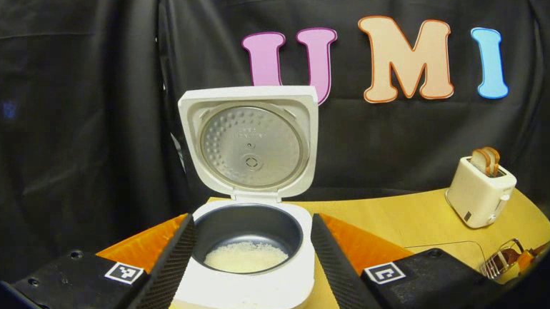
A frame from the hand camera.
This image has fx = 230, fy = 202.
When point (66, 135) and point (383, 46) are compared by distance to the camera, the closer is point (66, 135).
The estimated depth of point (103, 178) from the camera is 471 mm.
The z-distance from the camera to point (72, 212) is 379 mm.
